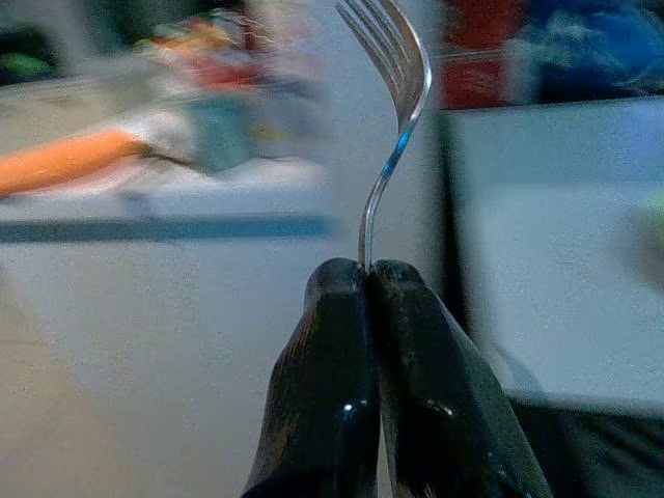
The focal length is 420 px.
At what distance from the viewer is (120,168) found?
1.796 ft

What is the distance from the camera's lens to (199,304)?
58.1 cm

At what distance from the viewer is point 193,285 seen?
564mm

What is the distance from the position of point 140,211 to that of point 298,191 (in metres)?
0.207

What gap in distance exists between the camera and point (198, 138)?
1.504 ft

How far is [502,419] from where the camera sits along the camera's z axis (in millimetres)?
61

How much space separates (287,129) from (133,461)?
0.811m

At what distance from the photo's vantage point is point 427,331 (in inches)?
2.69

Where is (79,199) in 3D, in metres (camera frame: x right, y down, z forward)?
(-0.306, -0.055, 0.507)

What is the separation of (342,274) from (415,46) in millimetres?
57

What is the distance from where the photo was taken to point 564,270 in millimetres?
338

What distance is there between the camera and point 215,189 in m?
0.465

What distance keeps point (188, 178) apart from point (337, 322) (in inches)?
18.40

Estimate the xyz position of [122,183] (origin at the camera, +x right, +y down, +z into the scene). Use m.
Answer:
(-0.255, -0.075, 0.511)

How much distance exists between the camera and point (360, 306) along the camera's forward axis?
0.075 meters

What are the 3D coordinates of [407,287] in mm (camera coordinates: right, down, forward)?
(14, 8, 80)
